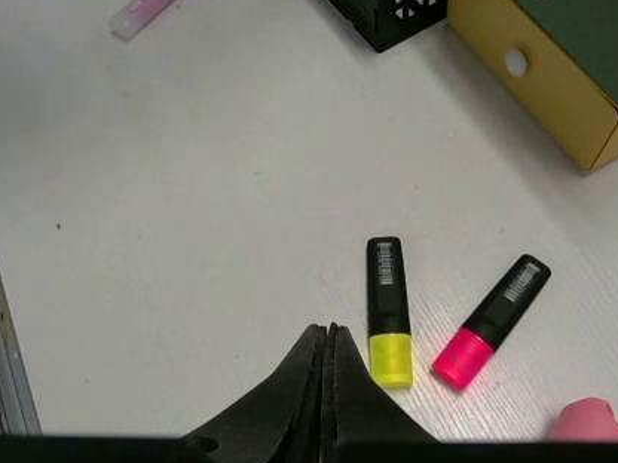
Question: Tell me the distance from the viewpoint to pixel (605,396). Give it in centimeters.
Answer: 34.9 cm

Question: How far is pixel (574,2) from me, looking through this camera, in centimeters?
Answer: 35.2 cm

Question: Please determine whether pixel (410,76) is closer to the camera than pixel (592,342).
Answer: no

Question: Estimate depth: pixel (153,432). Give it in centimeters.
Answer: 37.4 cm

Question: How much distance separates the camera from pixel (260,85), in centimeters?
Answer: 49.9 cm

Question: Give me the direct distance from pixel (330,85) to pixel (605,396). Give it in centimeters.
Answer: 31.6 cm

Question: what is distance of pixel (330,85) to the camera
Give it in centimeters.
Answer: 49.1 cm

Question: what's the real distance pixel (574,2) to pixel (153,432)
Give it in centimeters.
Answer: 37.7 cm

